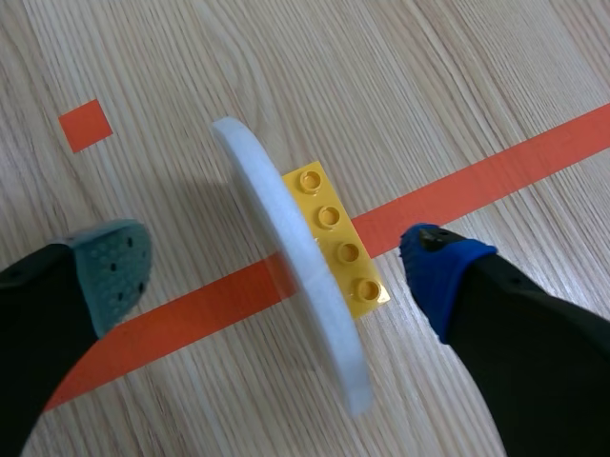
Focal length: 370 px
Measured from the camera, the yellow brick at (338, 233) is 14.8 centimeters away.
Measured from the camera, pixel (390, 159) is 17.8 centimeters away.
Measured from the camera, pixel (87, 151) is 17.4 centimeters away.
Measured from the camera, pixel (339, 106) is 18.2 centimeters away.
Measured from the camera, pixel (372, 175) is 17.6 centimeters away.
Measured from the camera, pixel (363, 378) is 8.6 centimeters away.
